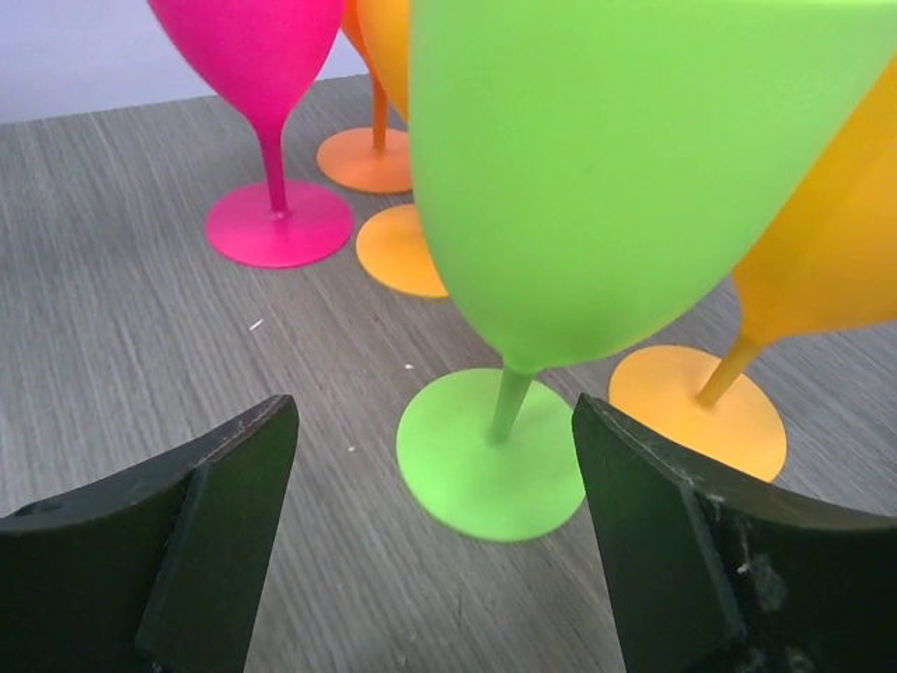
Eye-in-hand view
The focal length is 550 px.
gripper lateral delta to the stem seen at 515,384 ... Right: 25 mm
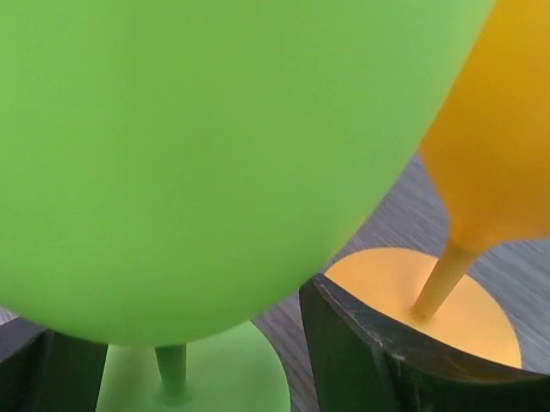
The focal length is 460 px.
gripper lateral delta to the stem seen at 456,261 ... Right: 75 mm
